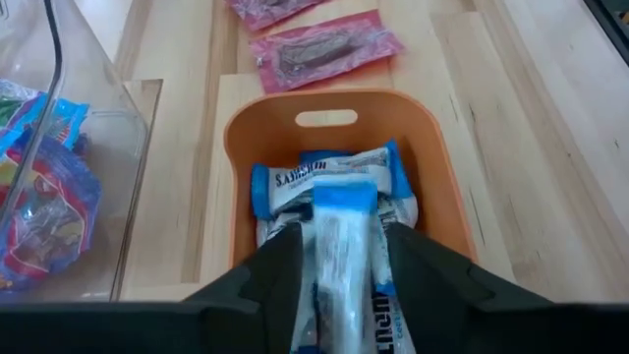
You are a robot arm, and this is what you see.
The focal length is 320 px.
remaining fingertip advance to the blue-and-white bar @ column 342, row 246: 2.3 cm
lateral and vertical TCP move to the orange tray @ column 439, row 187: 4.6 cm right; 0.2 cm up
